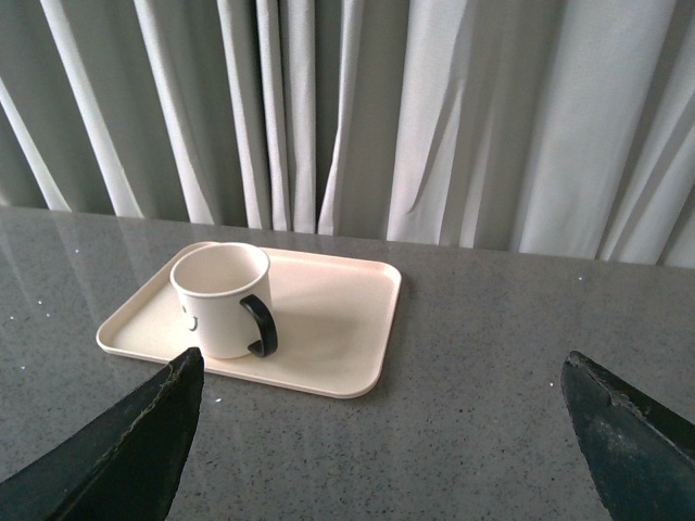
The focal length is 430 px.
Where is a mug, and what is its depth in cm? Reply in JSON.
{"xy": [219, 301], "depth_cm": 38.3}
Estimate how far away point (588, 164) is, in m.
0.509
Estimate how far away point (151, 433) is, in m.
0.076
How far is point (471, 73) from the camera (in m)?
0.471
